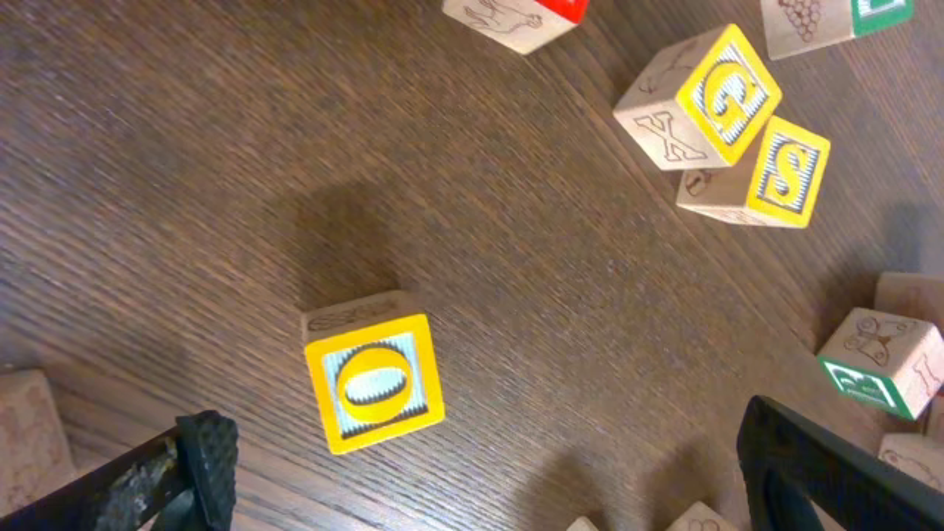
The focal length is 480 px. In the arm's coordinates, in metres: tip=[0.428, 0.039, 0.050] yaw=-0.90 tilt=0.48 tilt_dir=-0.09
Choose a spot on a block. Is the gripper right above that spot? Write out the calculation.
Block: at (693, 111)
Where the gripper would land: (429, 384)
Offset right in the image ≈ 0.080 m
Offset up in the image ≈ 0.075 m
Image right, in the arm's axes = (cos(yaw), sin(yaw)) = (cos(-0.90), sin(-0.90)) = (0.622, -0.783)
Image up, in the arm's axes = (-sin(yaw), cos(yaw)) = (0.783, 0.622)
Move = offset right · image right + offset up · image up = 0.080 · (0.622, -0.783) + 0.075 · (0.783, 0.622) = (0.108, -0.016) m
New position = tip + move = (0.428, 0.039) + (0.108, -0.016) = (0.536, 0.023) m
Length of the move = √(0.108² + (-0.016)²) = 0.109 m
Lined up (within 0.02 m)? 0.109 ≥ 0.02, so no
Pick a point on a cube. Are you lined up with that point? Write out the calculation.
Cube: at (882, 351)
Where the gripper would land: (429, 384)
Offset right in the image ≈ 0.197 m
Offset up in the image ≈ -0.012 m, after correcting for the viewing angle (in raw pixels, the point is above the landing spot)
Image right, in the arm's axes = (cos(yaw), sin(yaw)) = (cos(-0.90), sin(-0.90)) = (0.622, -0.783)
Image up, in the arm's axes = (-sin(yaw), cos(yaw)) = (0.783, 0.622)
Move = offset right · image right + offset up · image up = 0.197 · (0.622, -0.783) + (-0.012) · (0.783, 0.622) = (0.113, -0.162) m
New position = tip + move = (0.428, 0.039) + (0.113, -0.162) = (0.541, -0.123) m
Length of the move = √(0.113² + (-0.162)²) = 0.198 m
Lined up (within 0.02 m)? 0.198 ≥ 0.02, so no
